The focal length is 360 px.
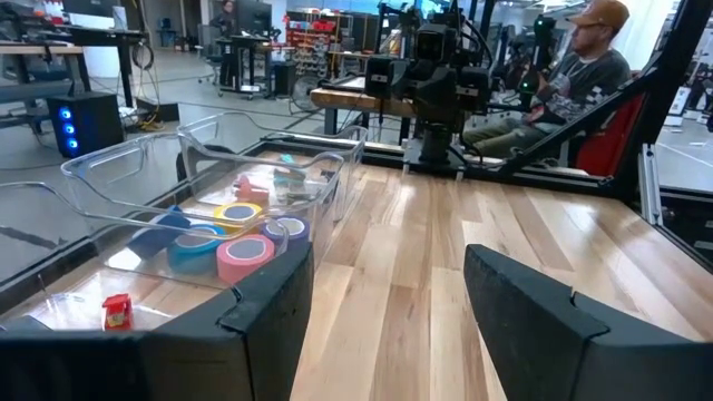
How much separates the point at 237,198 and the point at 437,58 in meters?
0.37

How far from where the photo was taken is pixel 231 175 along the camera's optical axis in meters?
0.64

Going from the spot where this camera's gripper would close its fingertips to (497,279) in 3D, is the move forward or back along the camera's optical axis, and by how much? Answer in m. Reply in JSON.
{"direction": "back", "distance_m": 0.024}

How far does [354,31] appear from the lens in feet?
12.69

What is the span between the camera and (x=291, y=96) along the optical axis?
15.159ft

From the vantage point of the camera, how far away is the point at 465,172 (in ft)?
2.43

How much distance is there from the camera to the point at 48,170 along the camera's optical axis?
2808 millimetres

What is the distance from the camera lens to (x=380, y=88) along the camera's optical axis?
59.1cm

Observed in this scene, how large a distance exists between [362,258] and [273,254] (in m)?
0.11

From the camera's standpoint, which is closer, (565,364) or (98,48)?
(565,364)

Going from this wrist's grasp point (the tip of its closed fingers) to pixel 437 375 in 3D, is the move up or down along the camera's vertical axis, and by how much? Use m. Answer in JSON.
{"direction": "down", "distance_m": 0.121}

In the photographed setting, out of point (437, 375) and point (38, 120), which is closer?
point (437, 375)

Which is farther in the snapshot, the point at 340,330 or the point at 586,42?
the point at 586,42

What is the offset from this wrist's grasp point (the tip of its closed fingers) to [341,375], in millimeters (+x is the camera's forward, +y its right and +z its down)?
(174, -24, 117)

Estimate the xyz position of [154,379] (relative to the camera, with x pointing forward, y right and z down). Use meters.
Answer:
(0.037, -0.021, 0.018)

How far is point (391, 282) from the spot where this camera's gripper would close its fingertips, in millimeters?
300

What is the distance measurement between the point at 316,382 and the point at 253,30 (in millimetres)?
5084

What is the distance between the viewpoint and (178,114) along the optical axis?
4014 mm

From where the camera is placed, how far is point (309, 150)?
2.586 ft

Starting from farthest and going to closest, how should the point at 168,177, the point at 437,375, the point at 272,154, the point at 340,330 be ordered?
the point at 272,154 → the point at 168,177 → the point at 340,330 → the point at 437,375

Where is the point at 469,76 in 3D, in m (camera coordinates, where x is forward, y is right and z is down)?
(0.528, 0.162, -0.187)

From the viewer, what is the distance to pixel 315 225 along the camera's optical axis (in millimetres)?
382

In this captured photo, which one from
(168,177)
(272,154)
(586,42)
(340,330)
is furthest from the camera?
(586,42)

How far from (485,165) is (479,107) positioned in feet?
0.85

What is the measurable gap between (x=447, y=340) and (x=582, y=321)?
286 mm

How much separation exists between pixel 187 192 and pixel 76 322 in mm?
269

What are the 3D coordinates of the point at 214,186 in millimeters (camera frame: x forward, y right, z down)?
(597, -240, -28)
